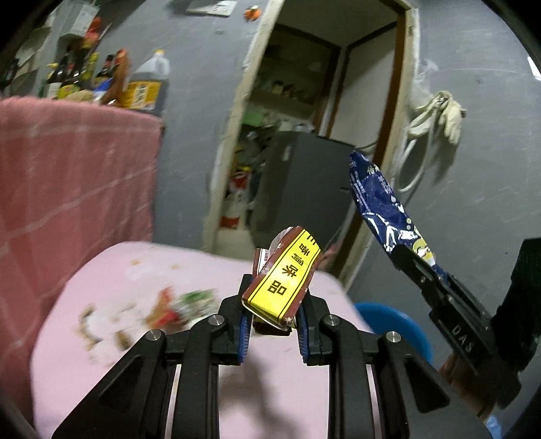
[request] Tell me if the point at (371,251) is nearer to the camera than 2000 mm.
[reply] yep
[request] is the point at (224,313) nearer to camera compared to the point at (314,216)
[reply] yep
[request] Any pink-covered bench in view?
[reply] yep
